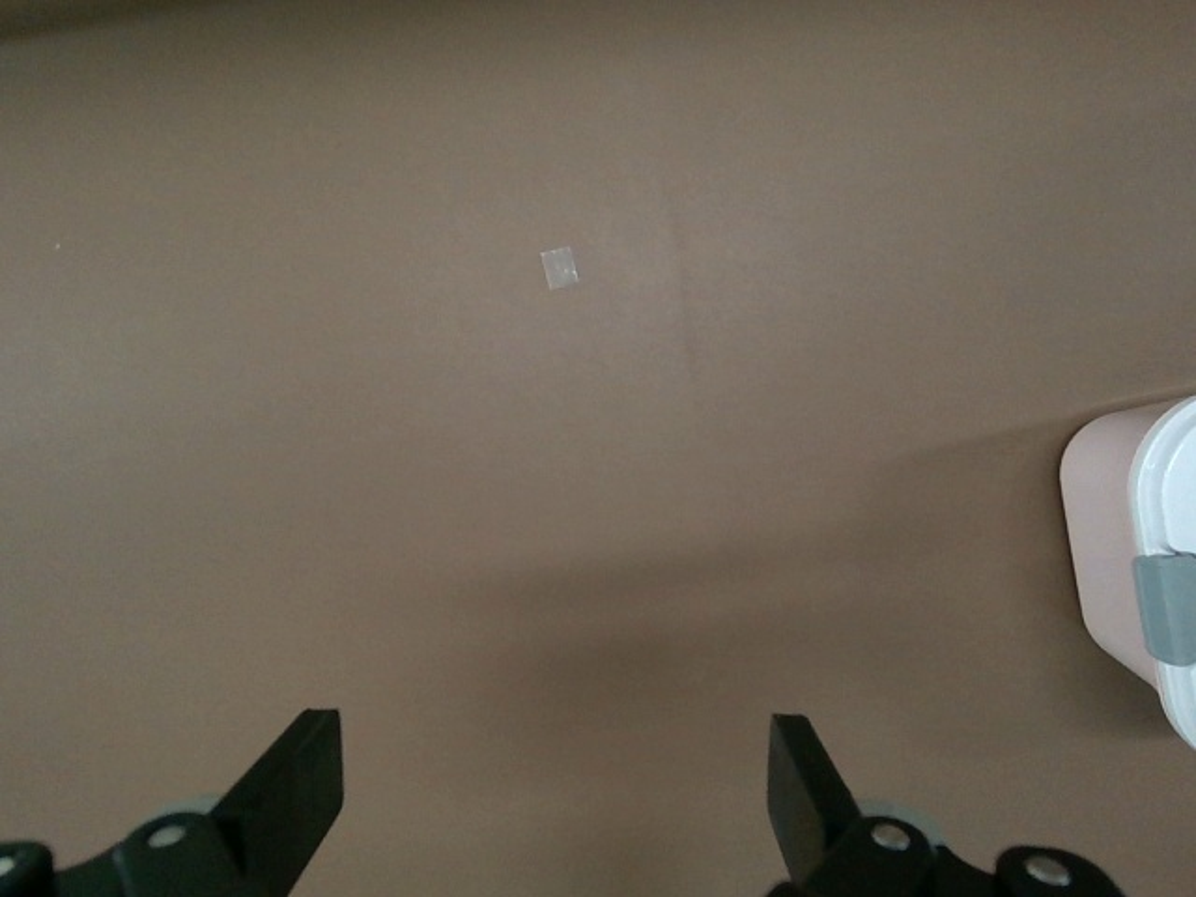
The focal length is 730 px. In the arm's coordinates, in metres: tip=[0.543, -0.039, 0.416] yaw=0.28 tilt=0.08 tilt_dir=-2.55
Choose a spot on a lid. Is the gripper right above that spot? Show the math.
Lid: at (1165, 462)
Where the gripper would land: (633, 473)
Offset right in the image ≈ 0.315 m
Offset up in the image ≈ 0.023 m
Image right, in the arm's axes = (cos(yaw), sin(yaw)) = (cos(0.28), sin(0.28)) = (0.961, 0.276)
Image up, in the arm's axes = (-sin(yaw), cos(yaw)) = (-0.276, 0.961)
Move = offset right × image right + offset up × image up = 0.315 × (0.961, 0.276) + 0.023 × (-0.276, 0.961) = (0.296, 0.109) m
New position = tip + move = (0.543, -0.039) + (0.296, 0.109) = (0.839, 0.070) m
Distance to move = √(0.296² + 0.109²) = 0.315 m
Lined up (within 0.02 m)? 0.315 ≥ 0.02, so no
